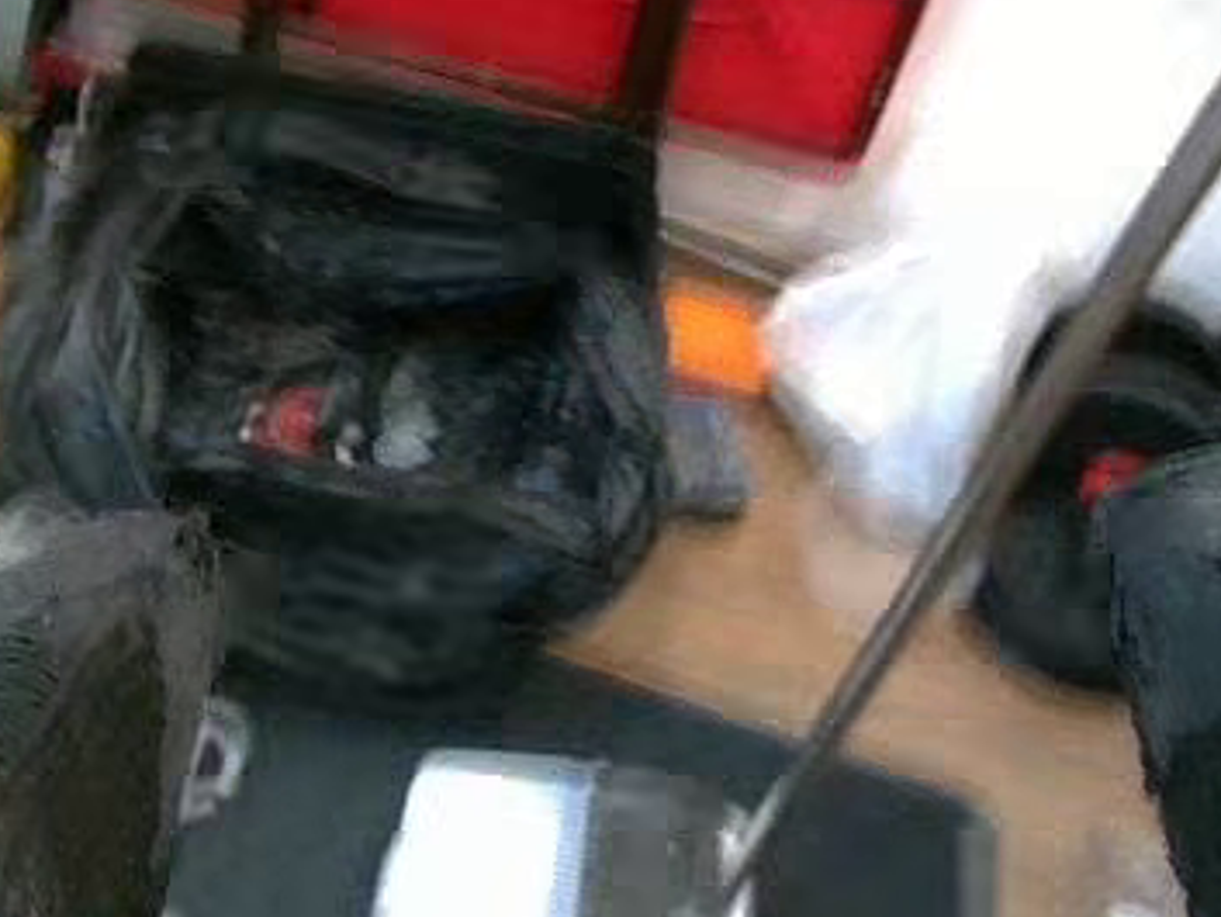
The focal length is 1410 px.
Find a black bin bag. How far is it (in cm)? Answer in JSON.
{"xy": [351, 320], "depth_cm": 117.1}
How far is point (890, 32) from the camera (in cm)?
133.5
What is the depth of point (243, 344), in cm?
116.6
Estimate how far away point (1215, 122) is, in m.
0.50
